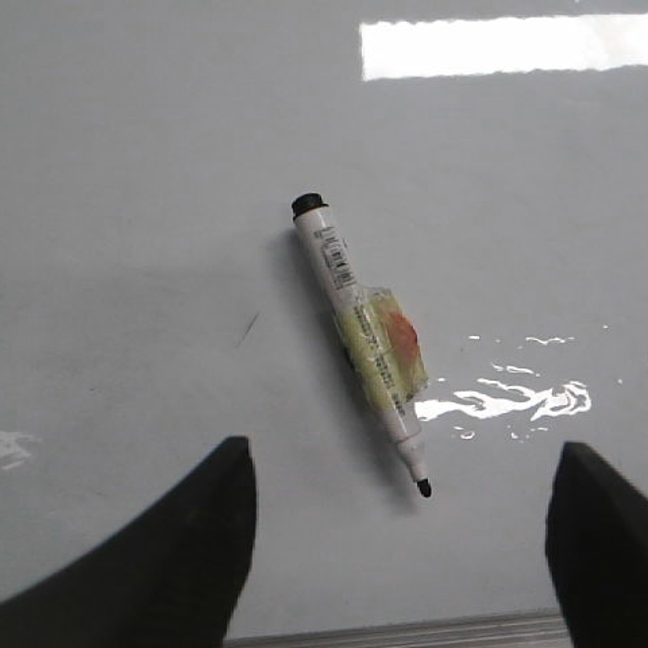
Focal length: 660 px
range to the marker from gripper tips: 148 mm
